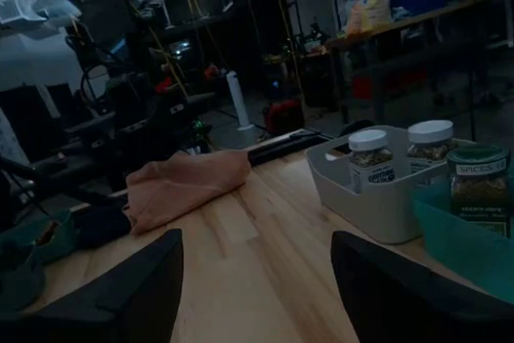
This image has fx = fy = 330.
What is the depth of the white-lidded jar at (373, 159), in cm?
38.4
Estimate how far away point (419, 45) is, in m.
2.734
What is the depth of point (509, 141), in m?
2.272
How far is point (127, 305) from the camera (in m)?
0.061
